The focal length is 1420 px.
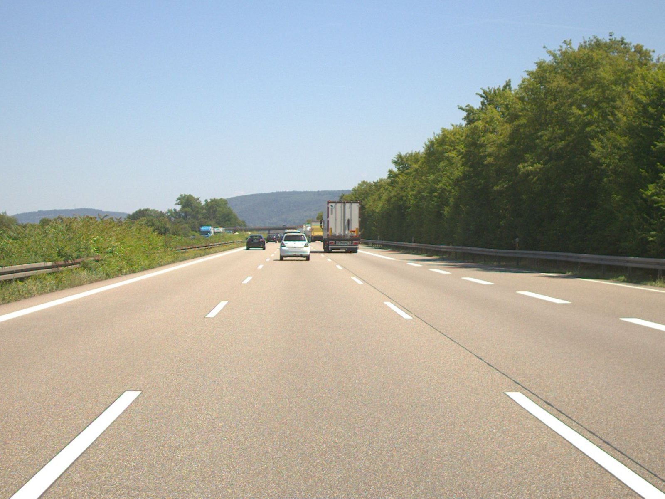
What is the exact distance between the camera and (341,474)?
9.02 metres

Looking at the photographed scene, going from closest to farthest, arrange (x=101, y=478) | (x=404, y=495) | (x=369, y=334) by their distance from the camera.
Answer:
(x=404, y=495) < (x=101, y=478) < (x=369, y=334)

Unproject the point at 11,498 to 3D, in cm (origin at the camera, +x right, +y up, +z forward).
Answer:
(-182, -141, 808)

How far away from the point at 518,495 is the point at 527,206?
68.2 m

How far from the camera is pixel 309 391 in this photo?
13.8m

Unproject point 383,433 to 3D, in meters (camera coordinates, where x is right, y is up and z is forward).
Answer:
(0.39, -1.40, 10.96)

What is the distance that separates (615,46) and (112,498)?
2150 inches

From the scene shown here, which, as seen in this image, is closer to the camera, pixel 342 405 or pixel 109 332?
pixel 342 405

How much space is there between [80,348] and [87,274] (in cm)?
2261

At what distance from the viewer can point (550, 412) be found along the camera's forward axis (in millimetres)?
12277

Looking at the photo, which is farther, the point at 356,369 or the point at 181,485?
the point at 356,369

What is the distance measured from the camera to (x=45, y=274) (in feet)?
118

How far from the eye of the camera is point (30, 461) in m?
9.42

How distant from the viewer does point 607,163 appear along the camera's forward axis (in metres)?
56.2

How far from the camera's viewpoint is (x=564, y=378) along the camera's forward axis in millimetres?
15213

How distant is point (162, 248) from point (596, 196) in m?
18.4

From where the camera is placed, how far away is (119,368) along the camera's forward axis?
15793mm

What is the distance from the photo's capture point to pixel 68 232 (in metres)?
44.6

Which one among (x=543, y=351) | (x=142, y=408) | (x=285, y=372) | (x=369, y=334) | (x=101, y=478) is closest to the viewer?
(x=101, y=478)

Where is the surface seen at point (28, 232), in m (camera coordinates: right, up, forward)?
(-8.92, 0.50, 41.74)

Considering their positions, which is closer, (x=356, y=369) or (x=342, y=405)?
(x=342, y=405)

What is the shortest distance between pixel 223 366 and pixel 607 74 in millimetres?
42842

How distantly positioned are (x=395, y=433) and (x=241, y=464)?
1950 mm
